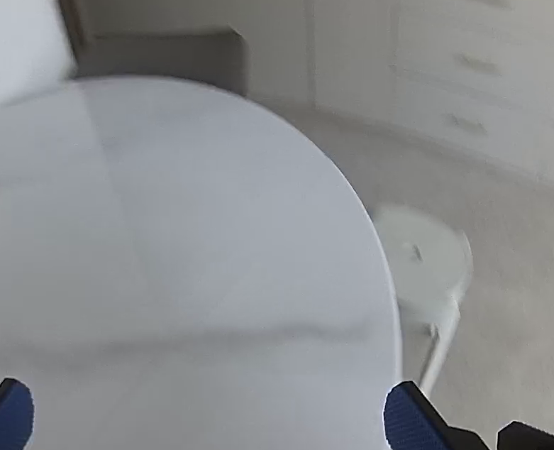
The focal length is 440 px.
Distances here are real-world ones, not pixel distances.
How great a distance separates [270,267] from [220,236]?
0.077 meters

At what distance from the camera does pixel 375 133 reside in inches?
82.01

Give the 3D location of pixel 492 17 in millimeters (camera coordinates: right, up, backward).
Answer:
(890, 839, -1464)

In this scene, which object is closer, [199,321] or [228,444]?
[228,444]

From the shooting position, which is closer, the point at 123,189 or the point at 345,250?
the point at 345,250

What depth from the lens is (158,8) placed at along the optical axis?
7.317 feet

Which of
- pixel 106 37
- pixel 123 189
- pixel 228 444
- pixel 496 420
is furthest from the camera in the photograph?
pixel 496 420

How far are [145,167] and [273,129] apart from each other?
0.687 ft

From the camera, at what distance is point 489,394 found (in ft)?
3.594

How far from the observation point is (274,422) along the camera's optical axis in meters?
0.346

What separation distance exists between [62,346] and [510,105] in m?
1.886

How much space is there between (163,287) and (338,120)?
186.9 cm

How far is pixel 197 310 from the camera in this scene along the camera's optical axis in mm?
435

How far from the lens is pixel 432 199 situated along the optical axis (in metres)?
1.724

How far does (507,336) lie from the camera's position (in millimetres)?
1237

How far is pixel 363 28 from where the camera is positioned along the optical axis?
5.874 feet

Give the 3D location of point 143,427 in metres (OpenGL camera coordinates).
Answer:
(-0.113, -0.176, -0.339)

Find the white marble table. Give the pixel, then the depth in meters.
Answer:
[145, 305], 0.439 meters
